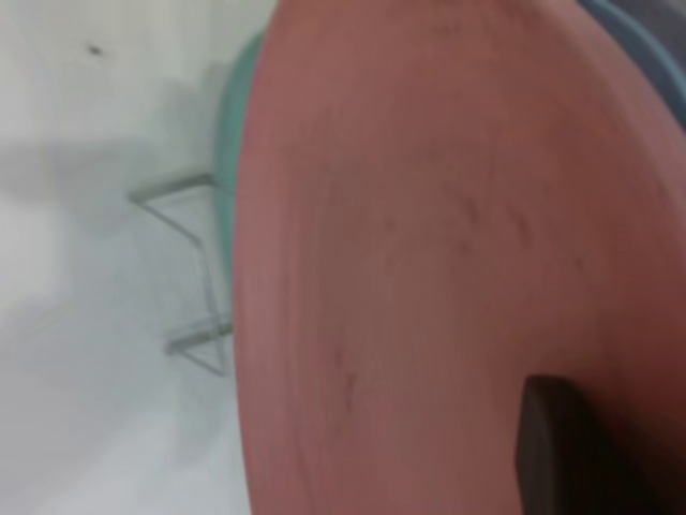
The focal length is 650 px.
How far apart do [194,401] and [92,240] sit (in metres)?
0.106

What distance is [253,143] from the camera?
0.817 ft

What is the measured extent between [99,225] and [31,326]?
0.195 feet

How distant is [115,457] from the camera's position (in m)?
0.352

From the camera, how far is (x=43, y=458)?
13.21 inches

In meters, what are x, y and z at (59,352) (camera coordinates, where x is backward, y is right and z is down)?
(-0.333, -0.141, 0.045)

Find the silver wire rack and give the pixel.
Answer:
[188, 268]

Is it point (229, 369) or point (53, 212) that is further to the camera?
point (229, 369)

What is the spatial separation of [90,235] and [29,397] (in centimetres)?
8.6

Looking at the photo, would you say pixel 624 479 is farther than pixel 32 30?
No

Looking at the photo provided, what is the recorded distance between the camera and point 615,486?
89mm

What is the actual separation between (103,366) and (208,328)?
0.190ft

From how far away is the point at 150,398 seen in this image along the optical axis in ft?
1.173

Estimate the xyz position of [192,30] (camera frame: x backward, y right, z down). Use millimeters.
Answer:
(-346, -76, -123)

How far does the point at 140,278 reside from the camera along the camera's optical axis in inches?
13.69

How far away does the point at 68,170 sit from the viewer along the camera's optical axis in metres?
0.326

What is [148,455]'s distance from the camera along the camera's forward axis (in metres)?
0.360

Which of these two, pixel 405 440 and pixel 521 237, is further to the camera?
pixel 405 440
